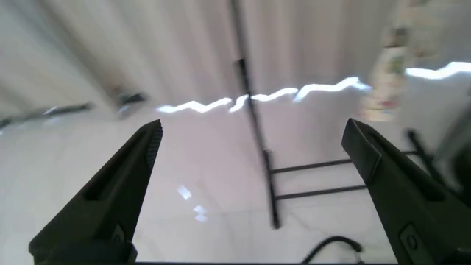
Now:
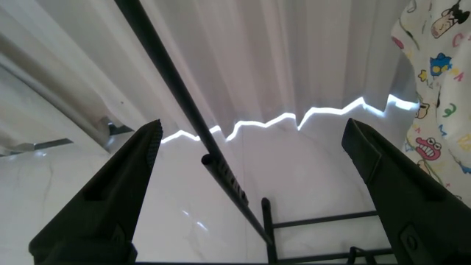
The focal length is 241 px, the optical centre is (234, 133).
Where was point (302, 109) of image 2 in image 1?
[299, 84]
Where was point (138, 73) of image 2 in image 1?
[161, 38]
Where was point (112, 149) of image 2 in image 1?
[123, 117]
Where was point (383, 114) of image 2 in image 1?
[370, 88]
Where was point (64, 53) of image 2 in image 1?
[100, 13]
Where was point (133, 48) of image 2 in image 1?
[162, 12]
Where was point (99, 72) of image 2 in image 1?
[128, 34]
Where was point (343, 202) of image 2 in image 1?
[334, 156]
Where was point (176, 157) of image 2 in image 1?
[186, 121]
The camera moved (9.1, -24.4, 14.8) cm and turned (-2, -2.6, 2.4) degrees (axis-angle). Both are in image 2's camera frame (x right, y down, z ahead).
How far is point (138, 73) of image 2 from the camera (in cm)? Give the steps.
In image 1: (161, 38)
Lens distortion: small
Corrected for the turn = (161, 38) rotated by (2, 2.6, -2.4) degrees = (168, 32)
Disparity in y = 32 - 73 = -41 px
Pixels from centre = 32 - 133 = -101 px
Depth = (focal length * move down - pixels from centre * move ahead) / disparity = (241 * (-24.4) - (-101) * 14.8) / (-41) = (-5880.4 - (-1494.8)) / (-41) = -4385.6 / (-41) = 107.0 cm
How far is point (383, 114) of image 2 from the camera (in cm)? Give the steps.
In image 1: (370, 88)
Lens distortion: small
Corrected for the turn = (370, 88) rotated by (2, 2.6, -2.4) degrees = (384, 72)
Disparity in y = 72 - 114 = -42 px
Pixels from centre = 72 - 133 = -61 px
Depth = (focal length * move down - pixels from centre * move ahead) / disparity = (241 * (-24.4) - (-61) * 14.8) / (-42) = (-5880.4 - (-902.8)) / (-42) = -4977.6 / (-42) = 118.5 cm
